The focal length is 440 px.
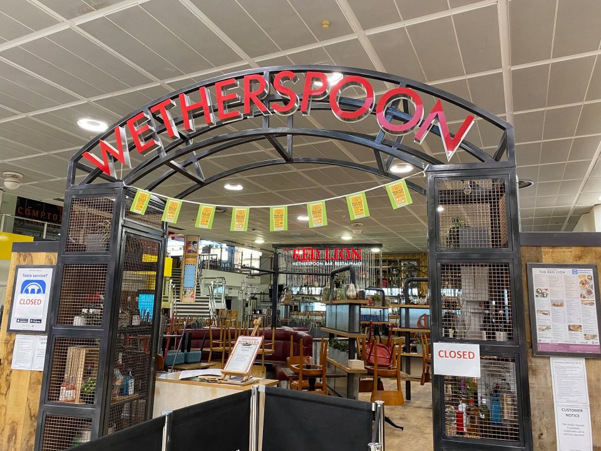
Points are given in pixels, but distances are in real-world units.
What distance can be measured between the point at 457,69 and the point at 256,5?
205 cm

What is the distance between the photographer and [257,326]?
464cm

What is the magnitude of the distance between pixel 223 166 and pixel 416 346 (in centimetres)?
626

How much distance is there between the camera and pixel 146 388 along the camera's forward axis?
408 centimetres

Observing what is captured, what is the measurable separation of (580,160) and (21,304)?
746 cm

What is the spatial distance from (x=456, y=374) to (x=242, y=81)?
3.49 meters

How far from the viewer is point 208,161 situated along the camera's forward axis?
7.22 meters

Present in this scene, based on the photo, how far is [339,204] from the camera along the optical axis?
10.1m

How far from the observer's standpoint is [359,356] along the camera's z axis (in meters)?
7.55

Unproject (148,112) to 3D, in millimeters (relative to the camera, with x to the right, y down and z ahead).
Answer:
(-1265, -938, 3639)

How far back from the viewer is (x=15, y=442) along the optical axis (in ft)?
12.0

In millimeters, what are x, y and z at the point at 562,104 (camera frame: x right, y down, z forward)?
(2929, -1347, 4902)

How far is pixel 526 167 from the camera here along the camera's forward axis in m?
7.04

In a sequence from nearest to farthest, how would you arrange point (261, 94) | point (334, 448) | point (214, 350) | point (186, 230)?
point (334, 448)
point (261, 94)
point (214, 350)
point (186, 230)

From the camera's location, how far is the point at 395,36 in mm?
3820

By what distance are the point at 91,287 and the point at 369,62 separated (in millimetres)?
3241

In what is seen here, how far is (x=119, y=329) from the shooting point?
3.67 meters

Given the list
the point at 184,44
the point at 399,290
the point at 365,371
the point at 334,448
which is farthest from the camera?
the point at 399,290

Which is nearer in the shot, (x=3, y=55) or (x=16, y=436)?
(x=16, y=436)

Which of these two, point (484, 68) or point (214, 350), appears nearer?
point (484, 68)

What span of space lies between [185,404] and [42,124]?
4321 mm

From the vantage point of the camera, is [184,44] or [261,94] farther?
[184,44]

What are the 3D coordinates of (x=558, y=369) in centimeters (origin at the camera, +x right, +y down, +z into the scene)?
(159, 89, 269)
